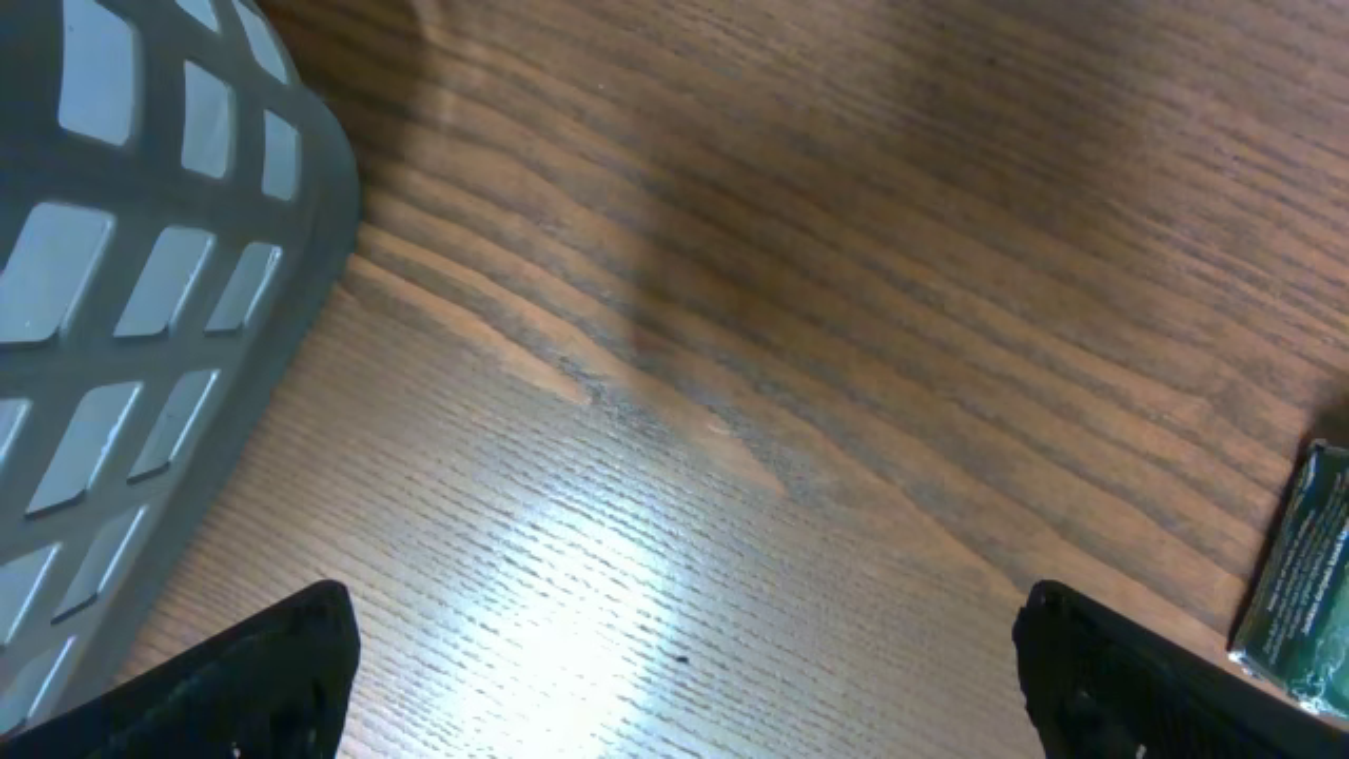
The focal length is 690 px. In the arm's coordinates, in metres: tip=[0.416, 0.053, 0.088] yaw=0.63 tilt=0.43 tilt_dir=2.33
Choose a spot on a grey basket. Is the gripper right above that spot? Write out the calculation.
Grey basket: at (180, 167)
Spot straight below the gripper: (699, 489)
Gap right in the picture ≈ -0.090 m
Gap up in the picture ≈ 0.069 m
Picture right, in the arm's axes = (cos(yaw), sin(yaw)) = (cos(0.63), sin(0.63)) = (0.808, 0.589)
Picture up, in the arm's axes = (-sin(yaw), cos(yaw)) = (-0.589, 0.808)
Move = gap right × picture right + gap up × picture up = -0.090 × (0.808, 0.589) + 0.069 × (-0.589, 0.808) = (-0.113, 0.003) m
Target = tip + move = (0.416, 0.053) + (-0.113, 0.003) = (0.303, 0.056) m
Distance to move = √((-0.113)² + 0.003²) = 0.113 m
Lined up (within 0.02 m)? 0.113 ≥ 0.02, so no
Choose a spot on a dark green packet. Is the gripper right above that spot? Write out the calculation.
Dark green packet: at (1291, 644)
Spot straight below the gripper: (699, 489)
Gap right in the picture ≈ 0.151 m
Gap up in the picture ≈ -0.034 m
Picture right, in the arm's axes = (cos(yaw), sin(yaw)) = (cos(0.63), sin(0.63)) = (0.808, 0.589)
Picture up, in the arm's axes = (-sin(yaw), cos(yaw)) = (-0.589, 0.808)
Move = gap right × picture right + gap up × picture up = 0.151 × (0.808, 0.589) + (-0.034) × (-0.589, 0.808) = (0.142, 0.061) m
Target = tip + move = (0.416, 0.053) + (0.142, 0.061) = (0.558, 0.114) m
Distance to move = √(0.142² + 0.061²) = 0.155 m
Lined up (within 0.02 m)? 0.155 ≥ 0.02, so no
